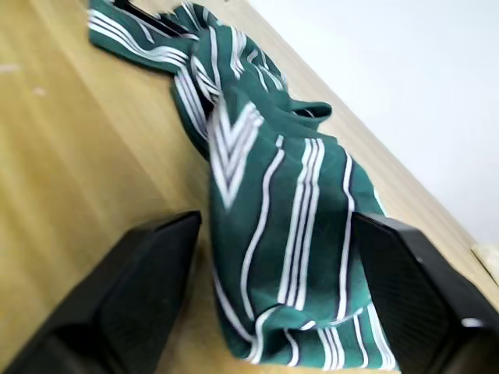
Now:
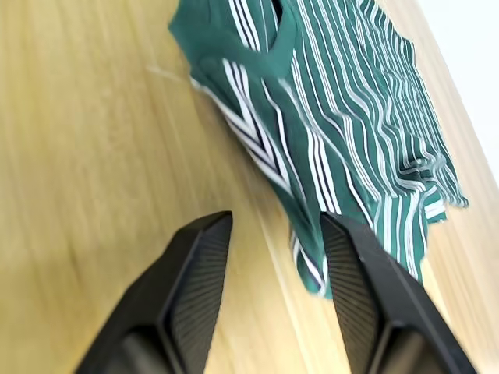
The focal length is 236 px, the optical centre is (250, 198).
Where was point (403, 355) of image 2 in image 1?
on the gripper
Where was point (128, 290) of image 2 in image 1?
on the gripper
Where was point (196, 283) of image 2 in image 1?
on the gripper
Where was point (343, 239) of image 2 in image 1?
on the gripper
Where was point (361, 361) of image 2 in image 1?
on the gripper
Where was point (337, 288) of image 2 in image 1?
on the gripper
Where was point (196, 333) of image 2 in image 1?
on the gripper
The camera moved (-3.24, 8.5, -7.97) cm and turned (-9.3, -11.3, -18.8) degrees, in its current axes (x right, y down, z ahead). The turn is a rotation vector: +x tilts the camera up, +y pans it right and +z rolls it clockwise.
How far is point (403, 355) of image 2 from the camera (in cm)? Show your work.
Match in image 1: it moves with the camera, so can't triangulate
Depth: about 5.2 cm
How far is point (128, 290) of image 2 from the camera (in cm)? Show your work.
Match in image 1: it moves with the camera, so can't triangulate
Depth: about 6.1 cm
